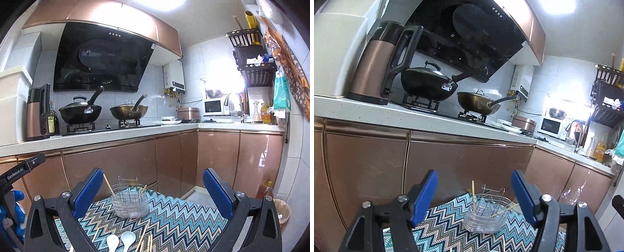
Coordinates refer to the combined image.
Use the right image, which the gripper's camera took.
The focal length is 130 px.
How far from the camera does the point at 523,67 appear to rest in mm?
1498

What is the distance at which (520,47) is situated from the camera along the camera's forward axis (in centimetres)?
97.3

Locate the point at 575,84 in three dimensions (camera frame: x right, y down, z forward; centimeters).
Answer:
(143.1, -60.1, 134.4)

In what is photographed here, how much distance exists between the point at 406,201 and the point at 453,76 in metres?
0.548

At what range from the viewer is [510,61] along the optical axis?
1.494 metres

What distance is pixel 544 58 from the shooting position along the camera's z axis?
66.36 inches

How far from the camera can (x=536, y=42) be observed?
1.051m

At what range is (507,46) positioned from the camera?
0.908 metres

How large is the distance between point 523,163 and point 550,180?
0.324 metres

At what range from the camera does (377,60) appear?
27.7 centimetres

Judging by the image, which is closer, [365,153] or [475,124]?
[365,153]

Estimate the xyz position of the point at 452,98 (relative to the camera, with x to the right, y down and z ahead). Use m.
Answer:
(-0.140, -0.233, 1.103)

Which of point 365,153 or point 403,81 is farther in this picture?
point 403,81

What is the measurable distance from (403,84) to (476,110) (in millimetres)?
491

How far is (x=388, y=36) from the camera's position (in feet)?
0.891

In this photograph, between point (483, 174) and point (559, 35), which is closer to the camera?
point (483, 174)

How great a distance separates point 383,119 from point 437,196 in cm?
37.6
